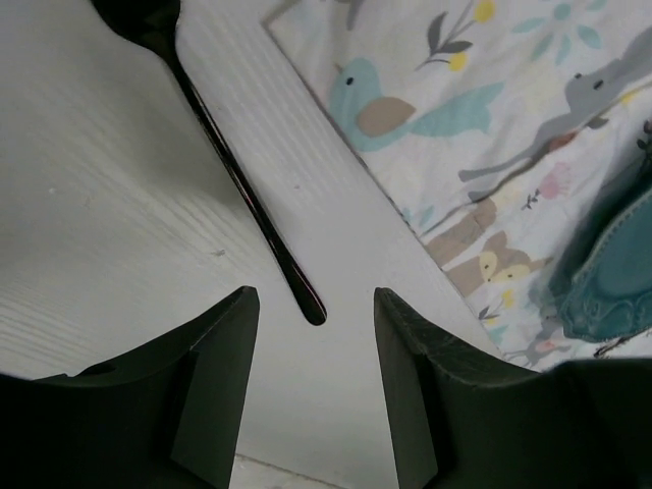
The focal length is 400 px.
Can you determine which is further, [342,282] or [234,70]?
[342,282]

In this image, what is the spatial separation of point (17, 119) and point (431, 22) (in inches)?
5.38

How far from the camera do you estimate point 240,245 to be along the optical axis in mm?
173

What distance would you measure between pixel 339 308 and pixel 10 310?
0.484 ft

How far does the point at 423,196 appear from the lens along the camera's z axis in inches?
7.31

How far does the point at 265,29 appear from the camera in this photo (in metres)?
0.124

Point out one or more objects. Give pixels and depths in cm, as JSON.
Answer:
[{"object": "placemat", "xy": [531, 123], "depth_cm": 17.7}, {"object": "black fork", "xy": [232, 172], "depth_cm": 15.0}]

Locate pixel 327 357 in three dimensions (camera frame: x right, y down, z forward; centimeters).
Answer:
(-0.1, 6.6, 24.5)

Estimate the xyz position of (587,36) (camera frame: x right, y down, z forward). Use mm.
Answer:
(104, -86, 158)

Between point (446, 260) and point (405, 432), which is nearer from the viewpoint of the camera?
point (405, 432)

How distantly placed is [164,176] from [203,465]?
98 millimetres

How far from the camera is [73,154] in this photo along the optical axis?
13.0cm

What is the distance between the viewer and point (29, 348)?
0.174 meters

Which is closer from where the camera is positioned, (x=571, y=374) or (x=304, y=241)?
(x=571, y=374)

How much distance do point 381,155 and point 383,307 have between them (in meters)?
0.070

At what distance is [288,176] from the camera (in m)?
0.159

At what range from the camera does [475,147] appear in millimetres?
176

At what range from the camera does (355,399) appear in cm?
28.9
